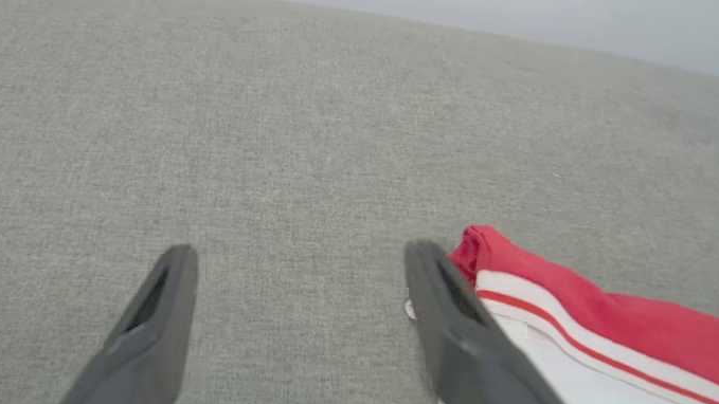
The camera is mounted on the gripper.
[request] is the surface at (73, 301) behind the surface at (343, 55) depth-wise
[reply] No.
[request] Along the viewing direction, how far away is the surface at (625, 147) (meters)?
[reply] About 0.350 metres from the camera.
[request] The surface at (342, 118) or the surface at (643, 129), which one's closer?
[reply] The surface at (342, 118) is nearer the lens.
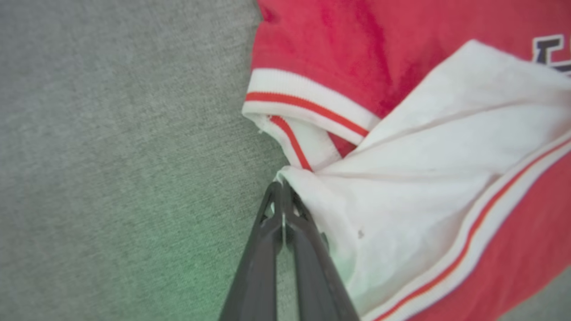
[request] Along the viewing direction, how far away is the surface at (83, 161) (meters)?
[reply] About 0.111 metres from the camera.
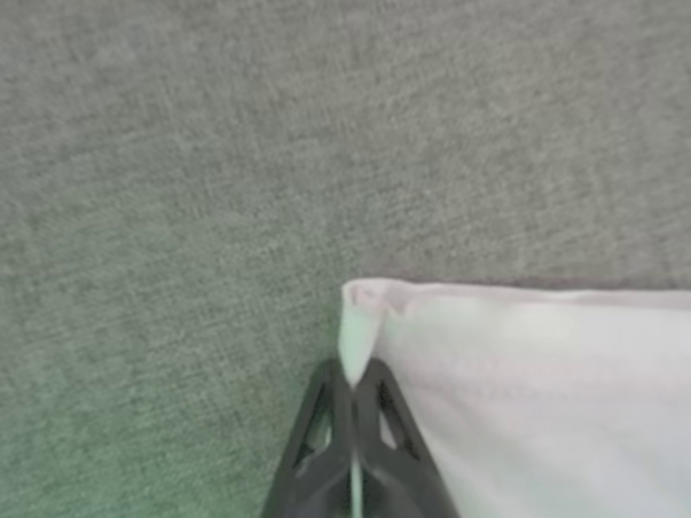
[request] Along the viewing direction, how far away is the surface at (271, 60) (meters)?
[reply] About 0.106 metres from the camera.
